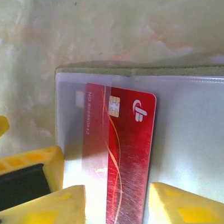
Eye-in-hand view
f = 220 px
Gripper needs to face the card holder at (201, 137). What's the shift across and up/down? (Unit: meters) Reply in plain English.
About 0.040 m right and 0.017 m up.

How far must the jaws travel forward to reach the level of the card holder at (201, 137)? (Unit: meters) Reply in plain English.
About 0.018 m along the axis.

